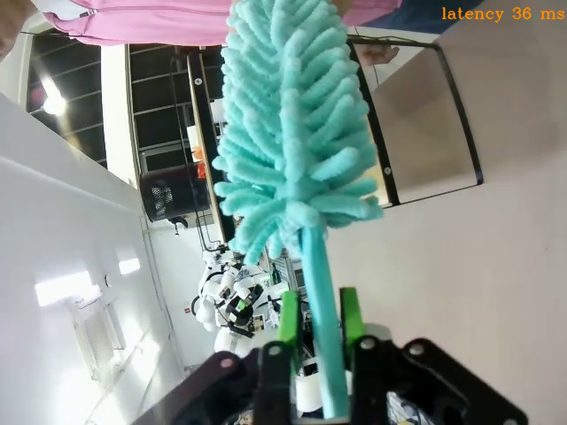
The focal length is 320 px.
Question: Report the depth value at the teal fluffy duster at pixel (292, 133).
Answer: It's 13 centimetres away.

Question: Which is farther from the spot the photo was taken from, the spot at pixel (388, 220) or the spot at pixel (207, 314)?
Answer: I'd go with the spot at pixel (207, 314).

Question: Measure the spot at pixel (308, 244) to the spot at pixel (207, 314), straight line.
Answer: The distance is about 211 centimetres.

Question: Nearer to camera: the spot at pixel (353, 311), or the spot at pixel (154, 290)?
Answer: Going with the spot at pixel (353, 311).

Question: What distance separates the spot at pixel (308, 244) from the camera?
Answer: I'd say 13 centimetres.

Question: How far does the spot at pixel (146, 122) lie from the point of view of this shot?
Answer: I'd say 523 centimetres.

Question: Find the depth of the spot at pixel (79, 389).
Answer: 201 centimetres.

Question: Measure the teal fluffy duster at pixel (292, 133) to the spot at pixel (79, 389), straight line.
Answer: Roughly 284 centimetres in a straight line.

